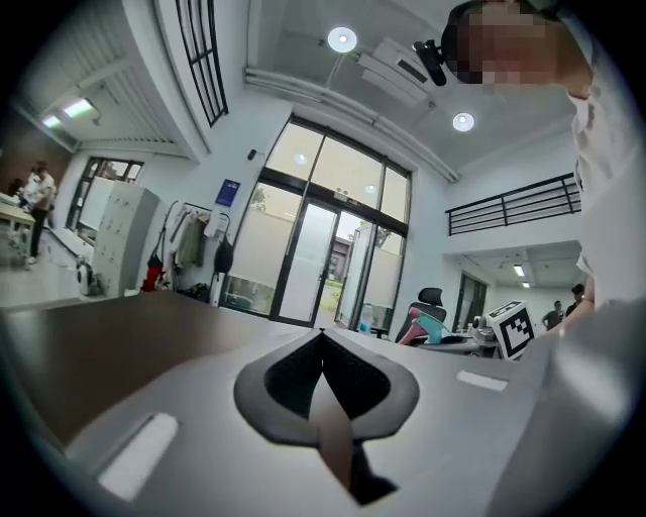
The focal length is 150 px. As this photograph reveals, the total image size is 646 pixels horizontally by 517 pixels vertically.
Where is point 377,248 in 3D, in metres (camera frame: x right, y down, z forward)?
(1.160, -0.148, 3.178)

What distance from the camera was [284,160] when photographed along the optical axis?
270.8 cm

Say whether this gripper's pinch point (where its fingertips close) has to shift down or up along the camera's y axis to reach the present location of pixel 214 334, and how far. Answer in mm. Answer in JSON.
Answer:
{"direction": "down", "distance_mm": 214}

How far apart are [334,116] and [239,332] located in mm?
4169

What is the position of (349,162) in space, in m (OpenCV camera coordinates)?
(0.610, -2.139, 3.143)

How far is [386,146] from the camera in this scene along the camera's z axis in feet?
10.37

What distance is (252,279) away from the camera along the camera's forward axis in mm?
2476

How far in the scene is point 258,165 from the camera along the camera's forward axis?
2.34 m

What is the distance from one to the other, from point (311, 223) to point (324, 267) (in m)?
0.85

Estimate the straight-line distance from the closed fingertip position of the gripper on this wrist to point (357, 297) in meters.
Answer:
3.02

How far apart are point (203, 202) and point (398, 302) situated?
13.872 feet

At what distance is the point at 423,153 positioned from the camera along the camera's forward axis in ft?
10.33

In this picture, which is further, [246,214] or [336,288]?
[336,288]

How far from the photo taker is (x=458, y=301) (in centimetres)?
385.4

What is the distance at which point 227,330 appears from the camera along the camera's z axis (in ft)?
1.59

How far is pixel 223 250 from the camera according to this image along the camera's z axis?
1793mm

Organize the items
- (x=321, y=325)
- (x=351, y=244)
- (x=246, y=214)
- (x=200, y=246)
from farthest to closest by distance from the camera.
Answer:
(x=351, y=244) → (x=321, y=325) → (x=246, y=214) → (x=200, y=246)

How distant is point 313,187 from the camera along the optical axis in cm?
278.5

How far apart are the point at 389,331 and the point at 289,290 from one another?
2457 mm

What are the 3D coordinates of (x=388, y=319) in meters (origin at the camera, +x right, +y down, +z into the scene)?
(1.503, 1.475, 3.226)

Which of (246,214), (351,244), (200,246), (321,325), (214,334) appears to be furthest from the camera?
(351,244)

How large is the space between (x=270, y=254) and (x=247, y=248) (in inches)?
15.64

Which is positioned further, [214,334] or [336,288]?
[336,288]

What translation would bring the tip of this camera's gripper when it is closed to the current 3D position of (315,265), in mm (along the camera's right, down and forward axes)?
(-146, 118, 2698)

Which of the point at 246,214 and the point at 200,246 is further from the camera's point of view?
the point at 246,214

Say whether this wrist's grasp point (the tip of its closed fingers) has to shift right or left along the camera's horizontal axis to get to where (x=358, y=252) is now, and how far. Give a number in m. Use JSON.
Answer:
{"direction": "right", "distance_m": 0.781}

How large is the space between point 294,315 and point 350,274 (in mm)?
1513
